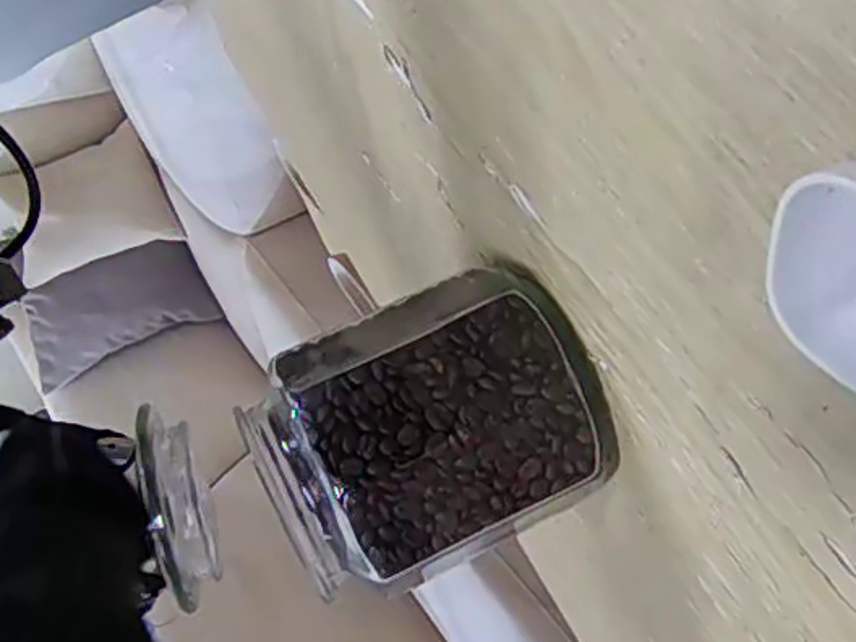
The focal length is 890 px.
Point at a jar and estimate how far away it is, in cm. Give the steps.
Location: (432, 430)
Endpoints: (277, 505), (583, 352)
Size in the image = sqrt((583 - 277)^2 + (505 - 352)^2) = 342 px
Real size ≈ 13.9 cm
Depth = focal length * real size / size in the image = 890 * 13.9 / 342 = 36.2 cm
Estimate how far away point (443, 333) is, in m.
0.37
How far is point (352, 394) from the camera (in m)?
0.35
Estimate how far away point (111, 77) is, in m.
1.11
